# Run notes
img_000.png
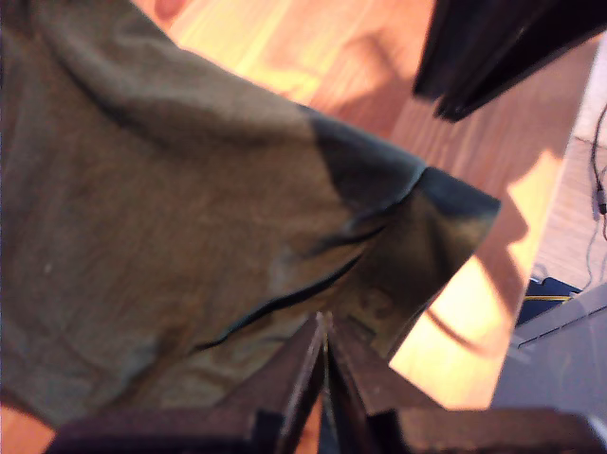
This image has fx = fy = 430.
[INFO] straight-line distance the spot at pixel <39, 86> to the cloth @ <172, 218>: 105 mm
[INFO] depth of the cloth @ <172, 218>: 210 mm
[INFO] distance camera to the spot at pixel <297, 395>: 84 mm
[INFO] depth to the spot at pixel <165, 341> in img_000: 191 mm
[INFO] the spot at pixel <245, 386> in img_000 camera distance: 88 mm
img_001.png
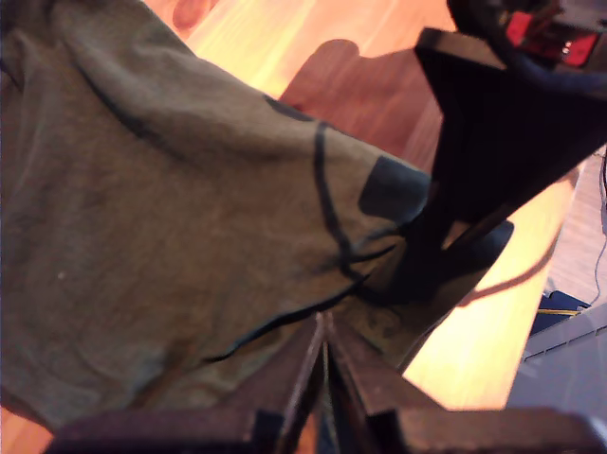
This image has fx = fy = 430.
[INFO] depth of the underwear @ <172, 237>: 202 mm
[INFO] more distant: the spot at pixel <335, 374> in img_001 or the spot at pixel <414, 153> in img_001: the spot at pixel <414, 153> in img_001
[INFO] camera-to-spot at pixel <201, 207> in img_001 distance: 206 mm
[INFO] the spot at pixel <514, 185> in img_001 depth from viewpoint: 142 mm
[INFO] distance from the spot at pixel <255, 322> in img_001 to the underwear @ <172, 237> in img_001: 57 mm
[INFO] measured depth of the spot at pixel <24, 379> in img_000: 185 mm
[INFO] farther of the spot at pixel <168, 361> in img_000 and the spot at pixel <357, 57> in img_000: the spot at pixel <357, 57> in img_000
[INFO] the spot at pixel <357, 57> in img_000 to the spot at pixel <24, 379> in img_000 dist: 232 mm
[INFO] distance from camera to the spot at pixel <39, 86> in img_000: 227 mm
